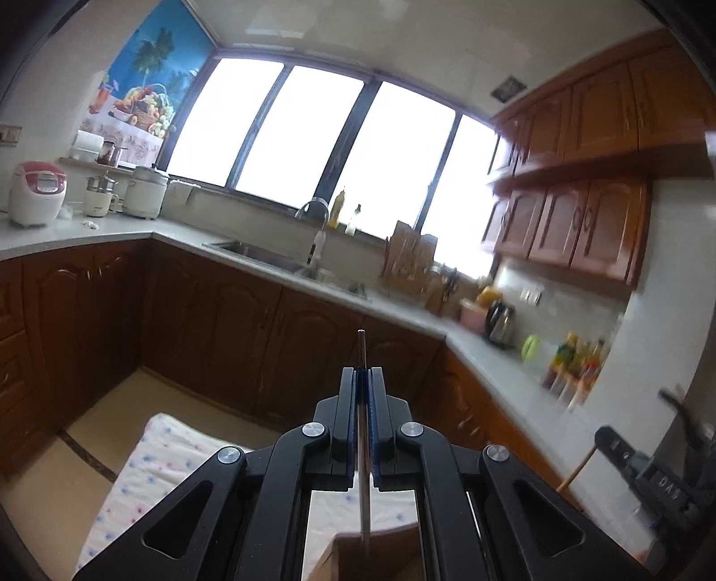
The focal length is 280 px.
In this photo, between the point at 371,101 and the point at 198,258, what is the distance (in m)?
1.52

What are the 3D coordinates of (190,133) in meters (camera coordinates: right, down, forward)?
(-1.202, -1.216, 1.403)

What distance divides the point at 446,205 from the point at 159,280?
1803mm

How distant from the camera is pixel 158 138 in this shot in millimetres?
1152

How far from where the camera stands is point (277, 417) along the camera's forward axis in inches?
49.87

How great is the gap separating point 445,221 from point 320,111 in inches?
45.57

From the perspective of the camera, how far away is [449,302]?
1614 millimetres

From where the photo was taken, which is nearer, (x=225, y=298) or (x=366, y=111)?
(x=225, y=298)

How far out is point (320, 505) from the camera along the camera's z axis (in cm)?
24.7

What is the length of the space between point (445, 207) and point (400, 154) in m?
0.48

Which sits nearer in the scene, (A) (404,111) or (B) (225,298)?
(B) (225,298)

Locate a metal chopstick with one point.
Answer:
(363,429)

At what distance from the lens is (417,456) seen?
0.07 meters

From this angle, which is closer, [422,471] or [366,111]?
[422,471]

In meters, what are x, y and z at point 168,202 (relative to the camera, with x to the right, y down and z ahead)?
(-1.287, -0.691, 1.431)

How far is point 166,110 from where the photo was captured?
1.09 metres

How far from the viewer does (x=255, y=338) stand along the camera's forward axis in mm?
1161

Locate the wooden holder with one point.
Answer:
(381, 554)

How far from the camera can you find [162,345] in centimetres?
115.6
